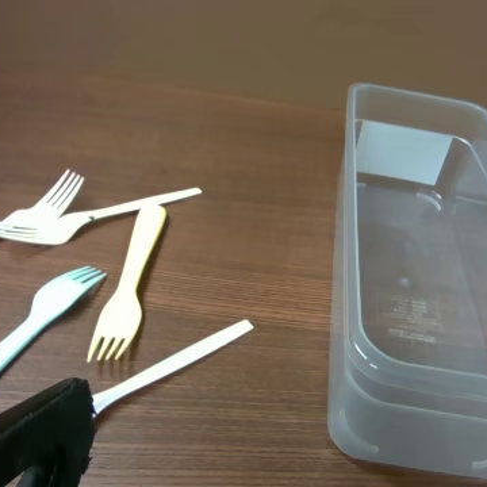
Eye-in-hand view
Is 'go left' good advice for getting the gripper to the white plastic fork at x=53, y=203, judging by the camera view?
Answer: yes
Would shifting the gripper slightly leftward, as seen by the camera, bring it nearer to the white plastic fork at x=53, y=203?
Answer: yes
